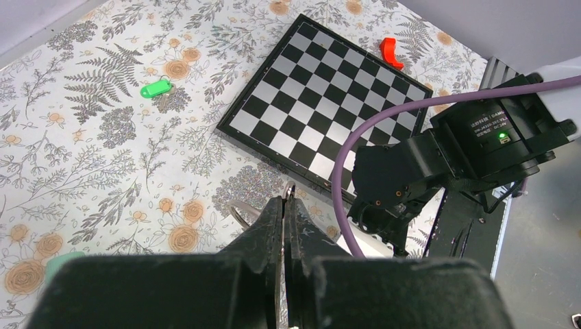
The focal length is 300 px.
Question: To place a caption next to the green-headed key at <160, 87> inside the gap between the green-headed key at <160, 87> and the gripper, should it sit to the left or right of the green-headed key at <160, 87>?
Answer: Right

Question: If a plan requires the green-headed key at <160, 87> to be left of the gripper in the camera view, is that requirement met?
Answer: Yes

